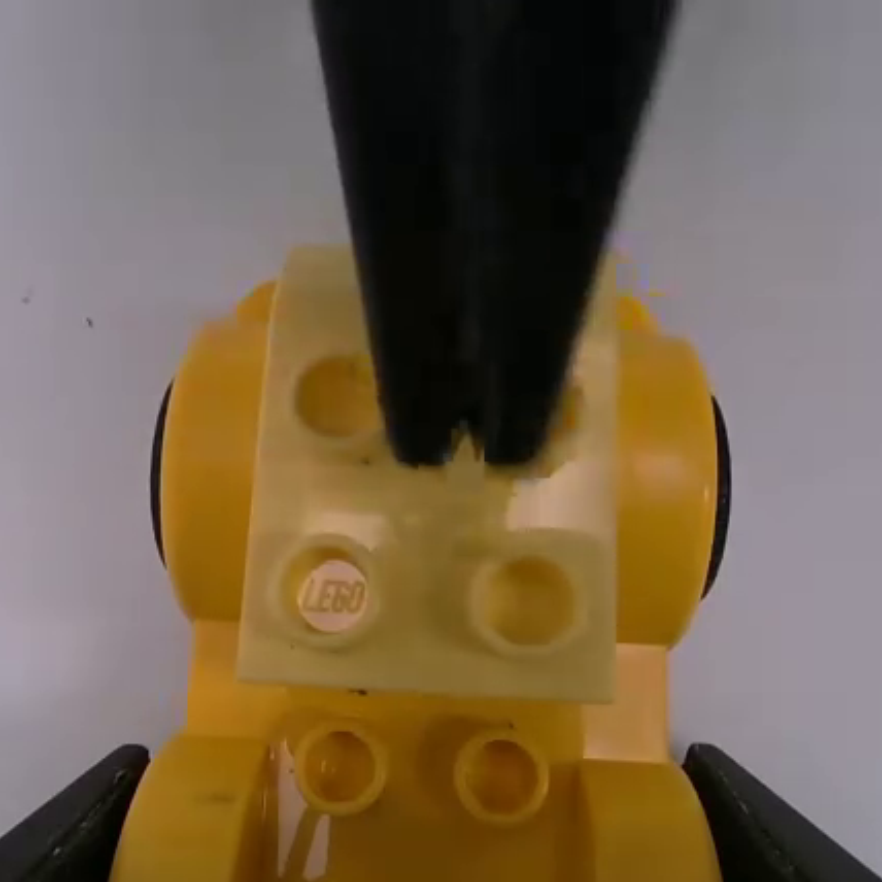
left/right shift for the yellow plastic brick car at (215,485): Left 1.9cm
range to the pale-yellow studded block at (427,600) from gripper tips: 3.8cm
